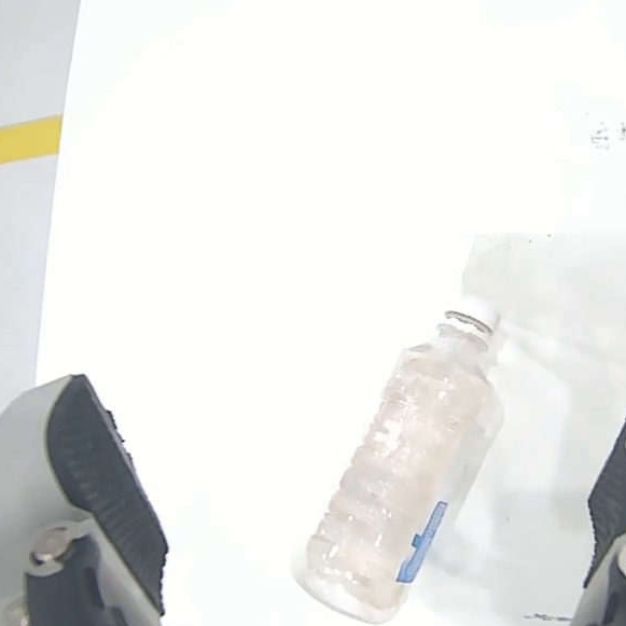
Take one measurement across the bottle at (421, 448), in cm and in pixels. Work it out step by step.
Actual size: about 17.9 cm
Endpoints: (340, 611), (492, 308)
Size in pixels = sqrt((492 - 340)^2 + (611 - 308)^2) = 339 px
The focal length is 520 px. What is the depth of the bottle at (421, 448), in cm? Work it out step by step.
Distance from the camera = focal length * actual size / size in pixels = 520 * 17.9 / 339 = 27.5 cm
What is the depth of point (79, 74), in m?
0.411
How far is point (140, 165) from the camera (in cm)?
38.7
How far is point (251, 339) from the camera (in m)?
0.352
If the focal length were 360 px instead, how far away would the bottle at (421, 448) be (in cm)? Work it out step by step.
Distance from the camera = focal length * actual size / size in pixels = 360 * 17.9 / 339 = 19.0 cm
